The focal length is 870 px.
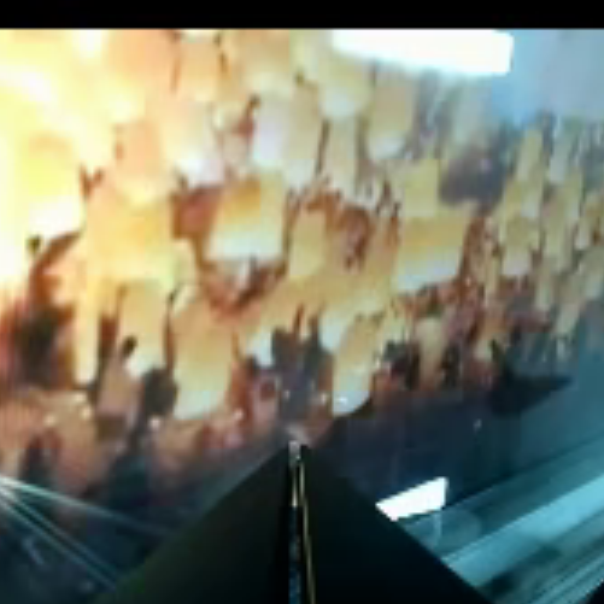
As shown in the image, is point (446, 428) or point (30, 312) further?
point (446, 428)

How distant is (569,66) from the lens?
1.792 feet

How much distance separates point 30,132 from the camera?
29.9 centimetres

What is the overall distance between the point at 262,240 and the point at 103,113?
9.9cm

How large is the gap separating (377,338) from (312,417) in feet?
0.191

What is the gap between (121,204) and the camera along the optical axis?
332mm

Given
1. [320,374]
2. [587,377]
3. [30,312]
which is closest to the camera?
[30,312]

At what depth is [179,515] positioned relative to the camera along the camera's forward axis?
39.3 centimetres

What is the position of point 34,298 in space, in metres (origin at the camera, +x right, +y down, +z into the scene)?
(-0.097, -0.001, 0.315)

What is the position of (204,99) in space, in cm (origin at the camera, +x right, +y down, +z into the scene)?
(-3.9, -8.1, 35.0)

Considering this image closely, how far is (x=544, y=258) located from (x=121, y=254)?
339 millimetres

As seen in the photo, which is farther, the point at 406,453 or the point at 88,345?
the point at 406,453

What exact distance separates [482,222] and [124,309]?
0.253 meters

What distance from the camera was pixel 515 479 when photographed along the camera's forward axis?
640 mm

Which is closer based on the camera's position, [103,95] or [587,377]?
[103,95]

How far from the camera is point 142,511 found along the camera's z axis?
1.234 feet

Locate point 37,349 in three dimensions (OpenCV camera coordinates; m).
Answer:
(-0.098, 0.017, 0.321)

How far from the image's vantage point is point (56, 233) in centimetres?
31.5

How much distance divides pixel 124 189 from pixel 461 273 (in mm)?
245

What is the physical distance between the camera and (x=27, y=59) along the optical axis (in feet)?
0.962

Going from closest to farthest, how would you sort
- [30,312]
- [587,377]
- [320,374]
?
[30,312] → [320,374] → [587,377]

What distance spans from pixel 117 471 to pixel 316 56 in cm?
20.1

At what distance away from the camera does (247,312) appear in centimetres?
39.5
